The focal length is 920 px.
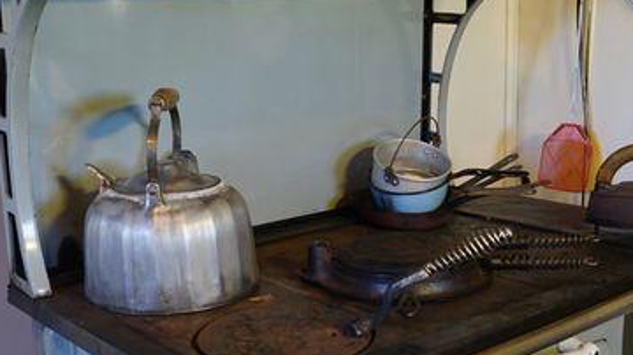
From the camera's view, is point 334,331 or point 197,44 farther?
point 197,44

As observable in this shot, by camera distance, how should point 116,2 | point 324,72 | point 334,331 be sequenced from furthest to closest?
point 324,72 → point 116,2 → point 334,331

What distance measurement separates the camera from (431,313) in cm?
113

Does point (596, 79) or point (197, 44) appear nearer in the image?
point (197, 44)

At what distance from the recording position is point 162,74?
1.35 metres

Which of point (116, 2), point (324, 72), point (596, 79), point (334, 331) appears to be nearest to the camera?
point (334, 331)

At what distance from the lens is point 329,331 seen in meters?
1.08

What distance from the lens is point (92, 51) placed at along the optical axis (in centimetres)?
128

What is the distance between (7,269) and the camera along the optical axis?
147 centimetres

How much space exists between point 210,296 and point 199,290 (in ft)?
0.06

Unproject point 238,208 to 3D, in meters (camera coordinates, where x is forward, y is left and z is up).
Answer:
(1.18, 0.10, -0.04)

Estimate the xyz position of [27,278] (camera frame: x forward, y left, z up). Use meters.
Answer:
(1.20, 0.38, -0.13)

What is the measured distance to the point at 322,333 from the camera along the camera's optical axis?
1.07m

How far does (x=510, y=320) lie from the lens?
1.10m

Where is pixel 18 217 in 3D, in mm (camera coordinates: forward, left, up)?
(1205, 387, -52)

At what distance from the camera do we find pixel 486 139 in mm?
2009

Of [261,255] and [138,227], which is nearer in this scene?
[138,227]

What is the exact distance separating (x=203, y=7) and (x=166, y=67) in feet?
0.35

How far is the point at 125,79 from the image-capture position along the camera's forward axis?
1320 millimetres

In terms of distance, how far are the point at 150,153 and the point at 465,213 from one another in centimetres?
66

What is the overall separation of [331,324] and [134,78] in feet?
1.57

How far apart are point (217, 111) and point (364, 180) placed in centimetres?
34

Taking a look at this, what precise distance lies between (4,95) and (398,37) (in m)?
0.72
